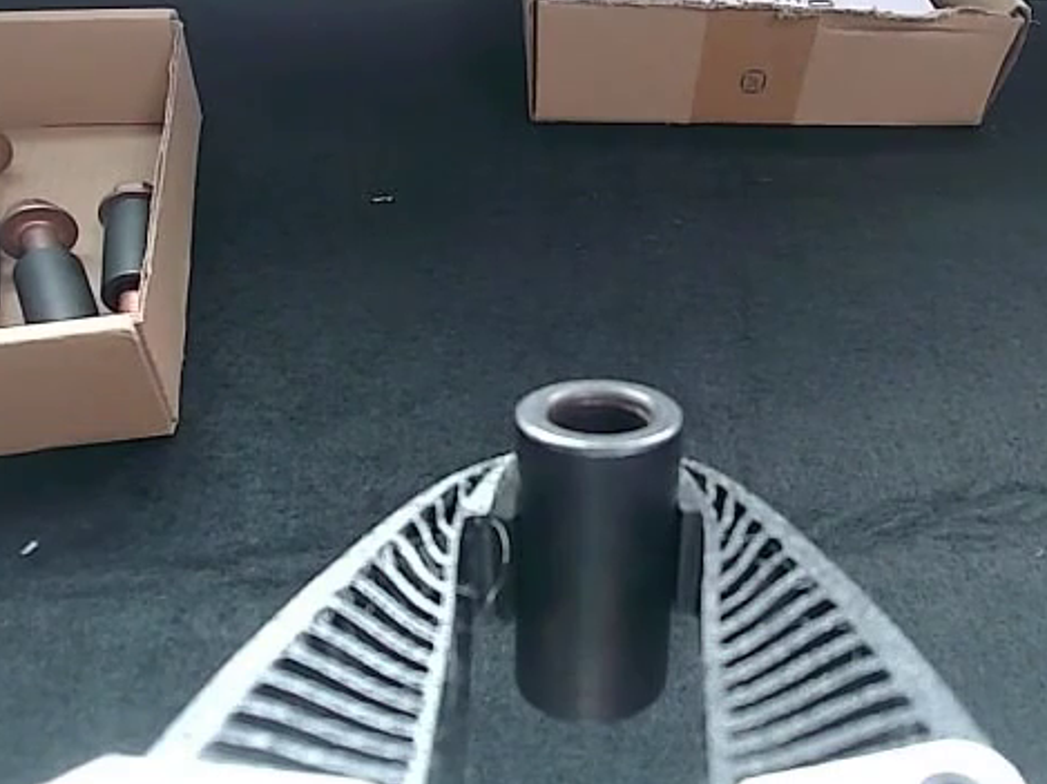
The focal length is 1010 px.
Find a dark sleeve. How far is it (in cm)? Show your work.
Position in the image: (597, 577)
Edges: (586, 721), (603, 379)
Size in the image = √((603 − 586)² + (721 − 379)²) = 342 px
True size ≈ 4.3 cm
Depth = focal length × true size / size in the image = 1010 × 4.3 / 342 = 12.7 cm
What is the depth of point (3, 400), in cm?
24.4
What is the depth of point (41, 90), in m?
0.34
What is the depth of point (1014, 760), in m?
0.23
